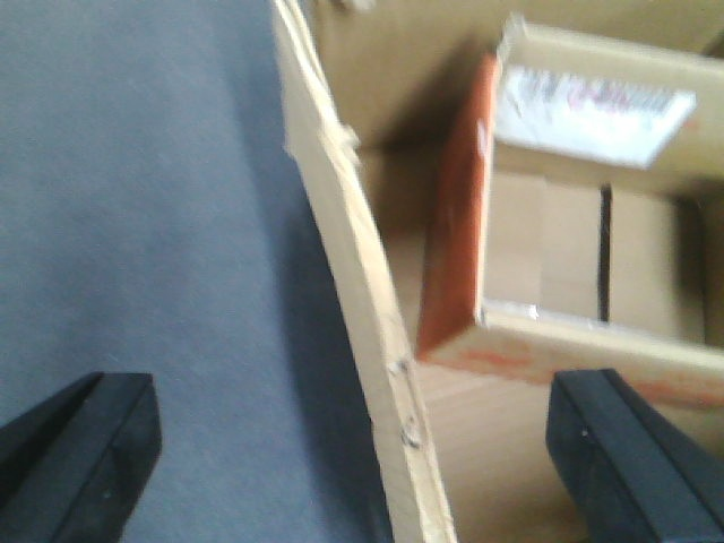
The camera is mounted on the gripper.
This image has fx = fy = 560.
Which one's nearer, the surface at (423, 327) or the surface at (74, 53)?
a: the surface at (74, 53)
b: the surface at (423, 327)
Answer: b
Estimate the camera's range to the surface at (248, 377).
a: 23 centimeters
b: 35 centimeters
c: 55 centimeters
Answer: b
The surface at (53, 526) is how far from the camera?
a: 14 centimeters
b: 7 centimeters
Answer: b
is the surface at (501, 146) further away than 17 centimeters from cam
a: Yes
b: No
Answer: a
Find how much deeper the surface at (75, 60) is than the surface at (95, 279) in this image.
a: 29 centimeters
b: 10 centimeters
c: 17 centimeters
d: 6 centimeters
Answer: d
